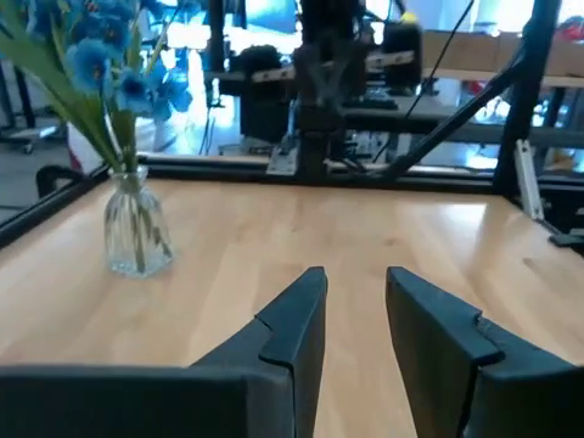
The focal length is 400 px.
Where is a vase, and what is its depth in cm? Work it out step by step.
Pixel: (140, 254)
Edge pixels: (123, 173), (144, 277)
Apparent size = sqrt((144 - 123)**2 + (277 - 173)**2) = 106 px
Physical size ~ 11.4 cm
Distance = focal length * physical size / apparent size = 400 * 11.4 / 106 = 43.0 cm
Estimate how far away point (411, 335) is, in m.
0.085
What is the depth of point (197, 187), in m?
0.704
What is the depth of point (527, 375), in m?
0.053
